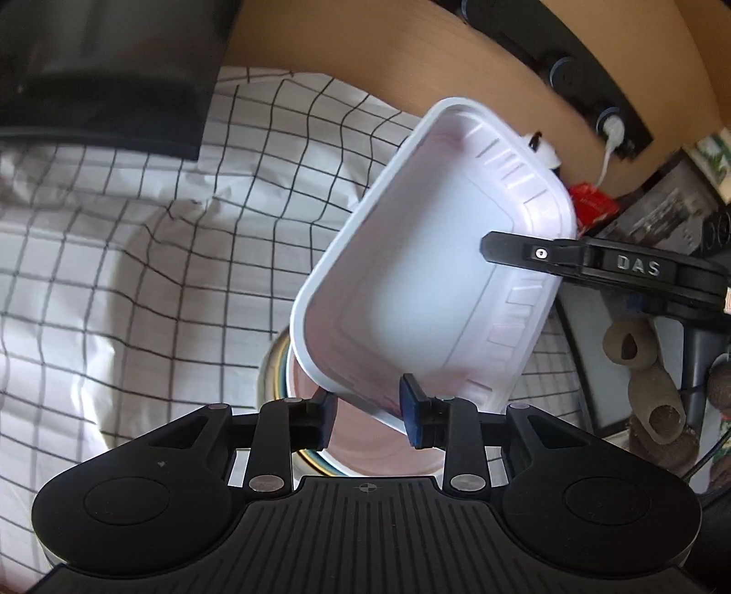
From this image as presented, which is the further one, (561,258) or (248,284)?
(248,284)

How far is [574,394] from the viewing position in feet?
1.784

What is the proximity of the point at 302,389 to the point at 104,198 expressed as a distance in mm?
296

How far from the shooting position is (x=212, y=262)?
33.6cm

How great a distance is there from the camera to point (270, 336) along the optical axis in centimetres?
33.3

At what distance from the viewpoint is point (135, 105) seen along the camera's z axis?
0.211 m

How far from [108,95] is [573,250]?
362 mm

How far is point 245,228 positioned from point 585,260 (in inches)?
13.86

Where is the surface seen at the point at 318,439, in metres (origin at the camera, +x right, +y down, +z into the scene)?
(-0.016, 0.044, 0.100)

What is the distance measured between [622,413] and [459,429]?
0.555 metres

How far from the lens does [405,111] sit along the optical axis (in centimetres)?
39.8

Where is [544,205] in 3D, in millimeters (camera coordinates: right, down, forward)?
(108, -58, 185)

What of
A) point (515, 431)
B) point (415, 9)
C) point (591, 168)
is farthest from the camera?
point (591, 168)

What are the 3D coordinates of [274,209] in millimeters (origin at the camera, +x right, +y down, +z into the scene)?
(-111, -106, 382)

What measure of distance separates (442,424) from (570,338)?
0.576 metres

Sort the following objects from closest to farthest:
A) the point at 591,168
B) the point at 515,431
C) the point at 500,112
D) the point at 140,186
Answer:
the point at 515,431
the point at 140,186
the point at 500,112
the point at 591,168

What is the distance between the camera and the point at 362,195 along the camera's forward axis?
43.2 cm

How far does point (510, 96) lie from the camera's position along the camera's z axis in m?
0.385

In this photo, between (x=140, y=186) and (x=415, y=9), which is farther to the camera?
(x=140, y=186)

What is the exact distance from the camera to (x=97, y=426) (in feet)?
0.641

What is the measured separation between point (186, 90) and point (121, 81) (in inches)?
2.56

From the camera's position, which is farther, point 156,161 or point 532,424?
point 156,161

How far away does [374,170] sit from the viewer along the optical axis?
43.4 cm
